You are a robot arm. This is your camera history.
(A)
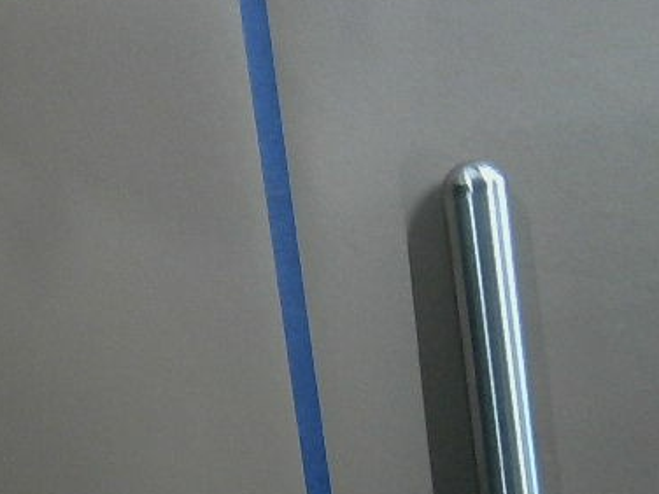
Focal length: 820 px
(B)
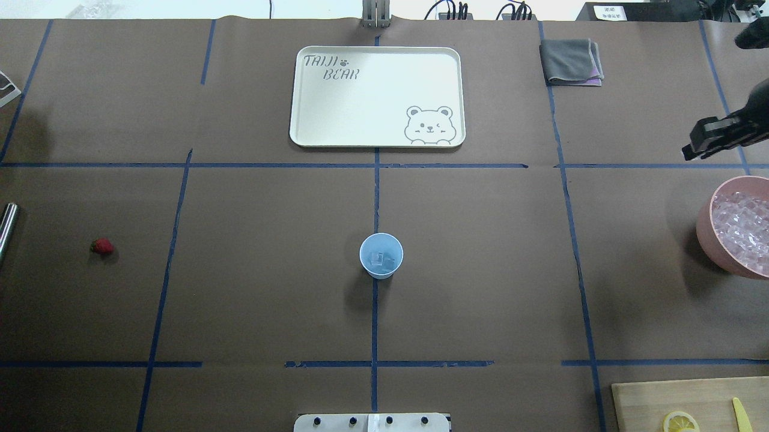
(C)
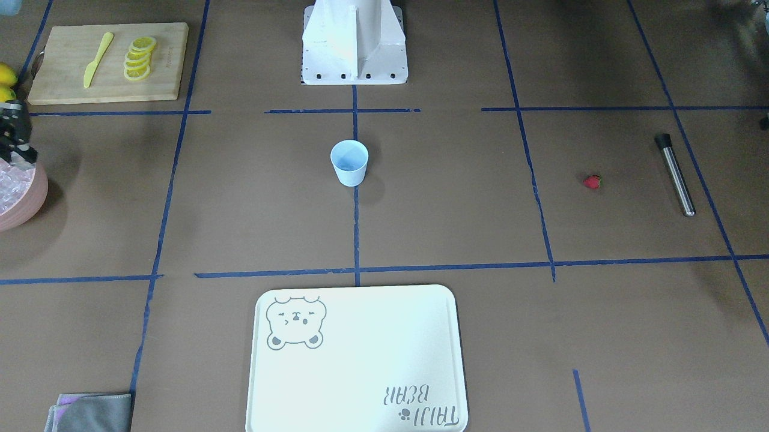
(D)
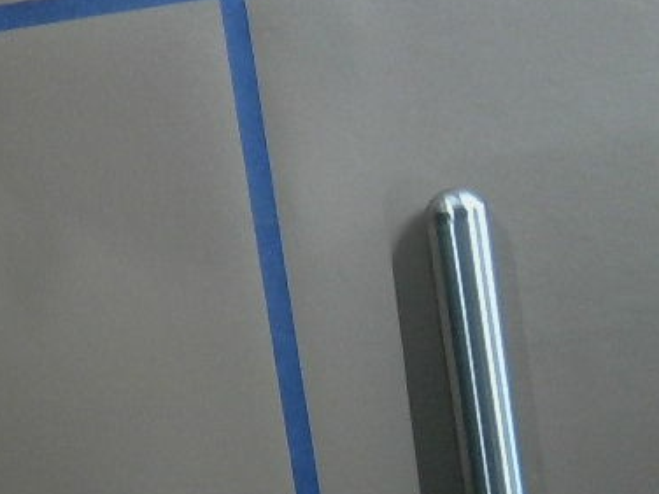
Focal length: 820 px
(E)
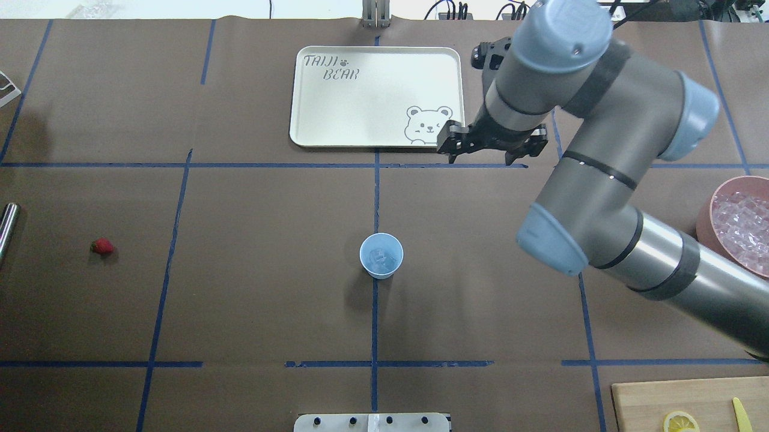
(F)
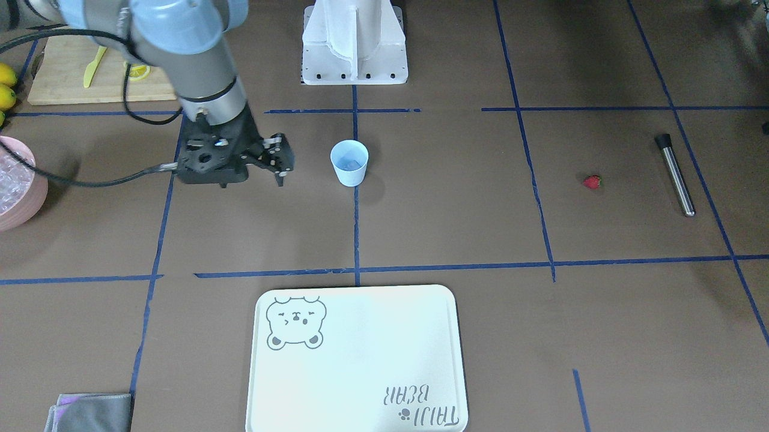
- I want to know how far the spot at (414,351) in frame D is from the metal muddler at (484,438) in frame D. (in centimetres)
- Approx. 4.3 centimetres
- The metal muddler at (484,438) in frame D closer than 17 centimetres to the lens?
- No
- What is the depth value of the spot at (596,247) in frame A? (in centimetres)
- Approx. 33.3 centimetres
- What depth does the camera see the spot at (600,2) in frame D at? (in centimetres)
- Approx. 33.8 centimetres
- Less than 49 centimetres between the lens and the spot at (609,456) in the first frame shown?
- Yes
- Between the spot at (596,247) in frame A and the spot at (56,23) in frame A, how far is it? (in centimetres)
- Approx. 22.5 centimetres
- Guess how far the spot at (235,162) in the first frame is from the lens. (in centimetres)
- Approx. 31.3 centimetres
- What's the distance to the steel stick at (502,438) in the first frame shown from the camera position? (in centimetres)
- Approx. 31.4 centimetres
